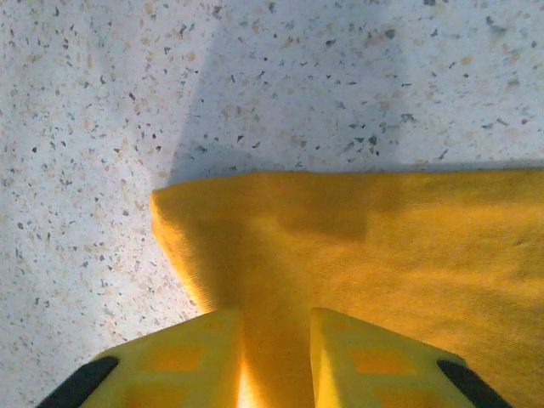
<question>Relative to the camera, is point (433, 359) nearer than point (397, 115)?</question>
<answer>yes</answer>
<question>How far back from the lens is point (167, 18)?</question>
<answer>120 mm</answer>
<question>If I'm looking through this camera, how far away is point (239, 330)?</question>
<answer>85 mm</answer>
